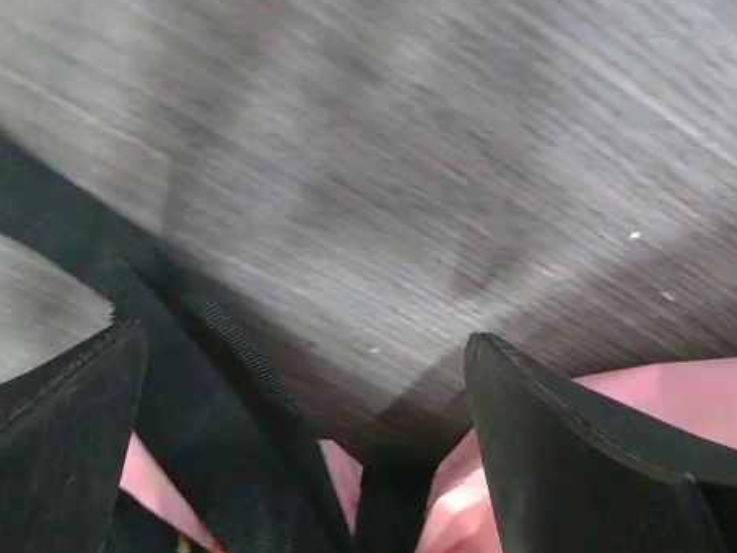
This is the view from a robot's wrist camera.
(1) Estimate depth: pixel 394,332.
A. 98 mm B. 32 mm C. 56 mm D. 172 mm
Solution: D. 172 mm
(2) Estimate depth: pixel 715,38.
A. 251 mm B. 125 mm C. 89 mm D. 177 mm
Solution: B. 125 mm
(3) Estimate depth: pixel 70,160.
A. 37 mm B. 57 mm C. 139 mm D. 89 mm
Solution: C. 139 mm
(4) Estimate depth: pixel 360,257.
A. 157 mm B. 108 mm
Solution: A. 157 mm
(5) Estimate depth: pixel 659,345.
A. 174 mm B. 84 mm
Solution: A. 174 mm
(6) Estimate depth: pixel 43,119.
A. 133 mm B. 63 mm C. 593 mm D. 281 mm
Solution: A. 133 mm
